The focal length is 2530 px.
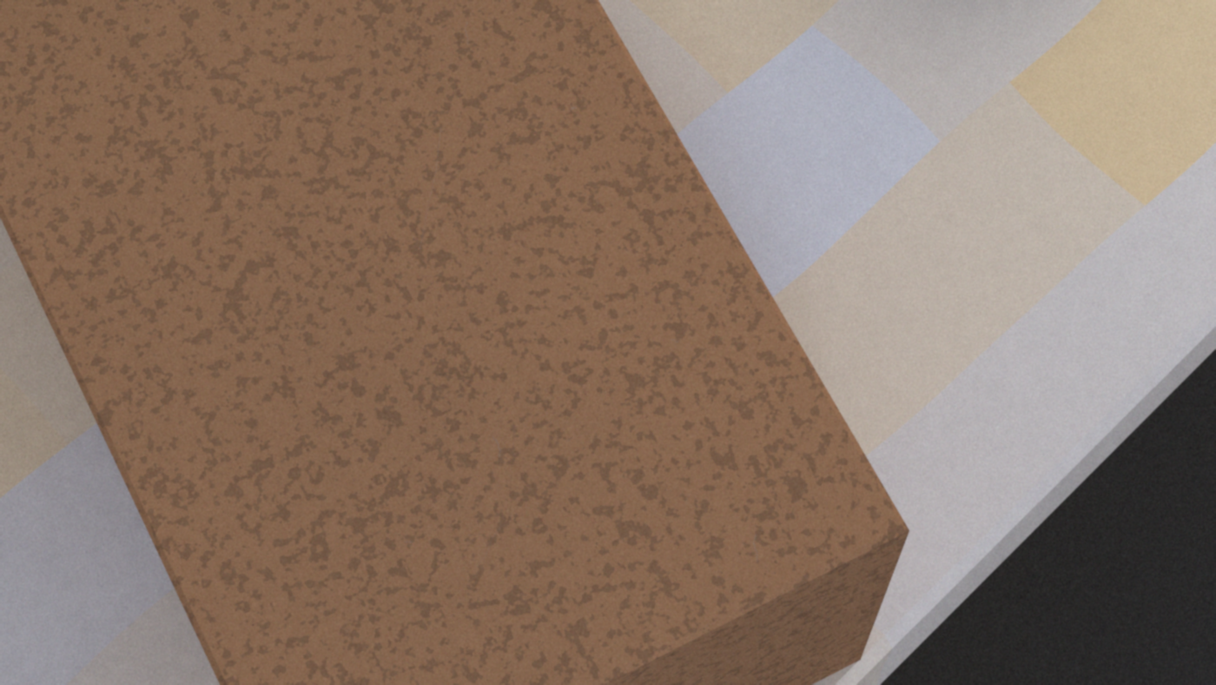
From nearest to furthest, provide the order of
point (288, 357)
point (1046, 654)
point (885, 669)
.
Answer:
1. point (288, 357)
2. point (885, 669)
3. point (1046, 654)

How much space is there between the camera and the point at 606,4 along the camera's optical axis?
0.415m

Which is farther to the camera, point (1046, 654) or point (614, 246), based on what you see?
point (1046, 654)

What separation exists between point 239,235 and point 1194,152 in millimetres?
162

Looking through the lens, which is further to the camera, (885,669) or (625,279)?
(885,669)

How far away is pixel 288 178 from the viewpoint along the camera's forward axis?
0.332 metres

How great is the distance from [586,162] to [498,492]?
0.047 meters

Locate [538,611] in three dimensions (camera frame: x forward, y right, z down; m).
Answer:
(0.310, -0.009, 0.033)

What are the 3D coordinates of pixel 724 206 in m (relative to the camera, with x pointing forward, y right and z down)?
(0.401, 0.019, -0.022)

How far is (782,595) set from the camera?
31.2cm

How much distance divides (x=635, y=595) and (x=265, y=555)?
4.6cm

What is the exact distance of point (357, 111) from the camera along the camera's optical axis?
335 millimetres

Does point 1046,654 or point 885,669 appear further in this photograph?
point 1046,654

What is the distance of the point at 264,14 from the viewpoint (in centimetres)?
34.1

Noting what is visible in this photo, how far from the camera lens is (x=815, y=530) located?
12.36 inches

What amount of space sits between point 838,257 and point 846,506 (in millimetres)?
90

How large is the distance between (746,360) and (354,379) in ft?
0.164

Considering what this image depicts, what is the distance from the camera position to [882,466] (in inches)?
15.17

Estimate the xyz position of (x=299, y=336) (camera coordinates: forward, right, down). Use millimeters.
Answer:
(323, -39, -1)

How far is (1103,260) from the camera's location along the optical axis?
398 millimetres

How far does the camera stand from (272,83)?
33.7cm

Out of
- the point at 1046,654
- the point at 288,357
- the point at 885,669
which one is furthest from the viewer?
the point at 1046,654

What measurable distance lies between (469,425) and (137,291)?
0.153 feet
